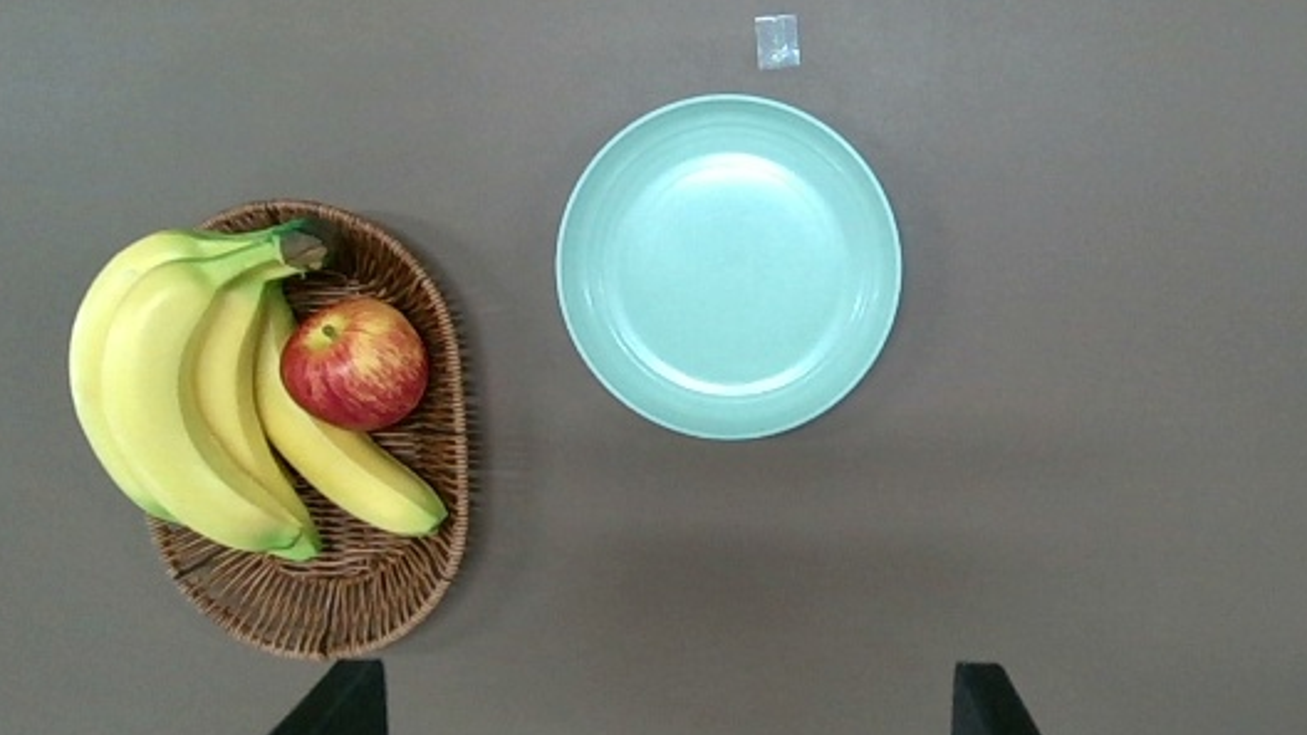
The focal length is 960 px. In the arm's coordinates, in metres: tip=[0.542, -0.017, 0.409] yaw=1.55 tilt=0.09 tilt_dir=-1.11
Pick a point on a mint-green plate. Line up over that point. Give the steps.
Mint-green plate: at (728, 258)
Where the gripper would land: (772, 334)
Gap right in the image ≈ -0.026 m
Gap up in the image ≈ 0.045 m
Image right, in the arm's axes = (cos(yaw), sin(yaw)) = (cos(1.55), sin(1.55)) = (0.021, 1.000)
Image up, in the arm's axes = (-sin(yaw), cos(yaw)) = (-1.000, 0.021)
Move = gap right × image right + gap up × image up = -0.026 × (0.021, 1.000) + 0.045 × (-1.000, 0.021) = (-0.046, -0.025) m
New position = tip + move = (0.542, -0.017) + (-0.046, -0.025) = (0.496, -0.042) m
Distance to move = √((-0.046)² + (-0.025)²) = 0.052 m
Lined up before moving (within 0.02 m)? 0.052 ≥ 0.02, so no
